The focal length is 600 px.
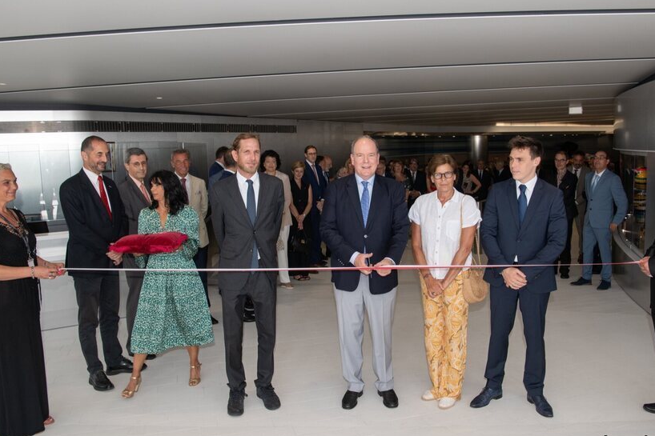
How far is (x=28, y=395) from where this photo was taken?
418 cm

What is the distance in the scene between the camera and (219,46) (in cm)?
453

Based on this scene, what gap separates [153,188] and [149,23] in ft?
4.67

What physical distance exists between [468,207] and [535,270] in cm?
63

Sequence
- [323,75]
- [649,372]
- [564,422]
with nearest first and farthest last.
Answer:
[564,422], [649,372], [323,75]

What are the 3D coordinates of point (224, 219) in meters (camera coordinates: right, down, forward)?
(-0.75, 0.01, 4.45)

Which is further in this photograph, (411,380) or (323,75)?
(323,75)

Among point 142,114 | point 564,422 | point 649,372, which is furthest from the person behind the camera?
point 142,114

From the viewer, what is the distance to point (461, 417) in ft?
13.9

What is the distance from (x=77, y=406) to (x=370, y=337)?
2.80 meters

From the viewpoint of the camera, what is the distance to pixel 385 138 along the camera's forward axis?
19234mm

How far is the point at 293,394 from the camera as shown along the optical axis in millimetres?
4805

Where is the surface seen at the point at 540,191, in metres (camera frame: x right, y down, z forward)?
(1.48, -0.18, 4.11)

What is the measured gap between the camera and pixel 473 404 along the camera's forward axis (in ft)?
14.4

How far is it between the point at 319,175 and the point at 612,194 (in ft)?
14.5

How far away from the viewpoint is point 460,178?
16.8 m

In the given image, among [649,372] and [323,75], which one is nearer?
[649,372]

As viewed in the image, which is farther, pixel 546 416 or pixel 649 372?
pixel 649 372

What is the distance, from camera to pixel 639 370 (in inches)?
197

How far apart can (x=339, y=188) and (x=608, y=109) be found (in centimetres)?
1062

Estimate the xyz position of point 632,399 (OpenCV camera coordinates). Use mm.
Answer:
(2310, 1375, 4451)

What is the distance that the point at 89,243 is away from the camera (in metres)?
4.97

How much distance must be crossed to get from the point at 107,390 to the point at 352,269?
242 cm
